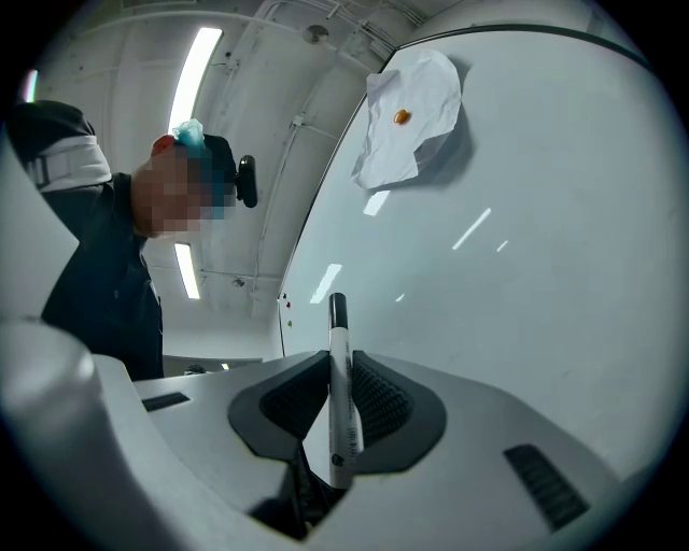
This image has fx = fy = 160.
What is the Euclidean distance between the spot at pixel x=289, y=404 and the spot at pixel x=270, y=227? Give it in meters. 2.571 m.
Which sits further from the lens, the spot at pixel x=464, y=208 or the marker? The spot at pixel x=464, y=208.
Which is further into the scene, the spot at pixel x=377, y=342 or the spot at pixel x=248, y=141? The spot at pixel x=248, y=141.
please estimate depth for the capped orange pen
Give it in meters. Not in view.
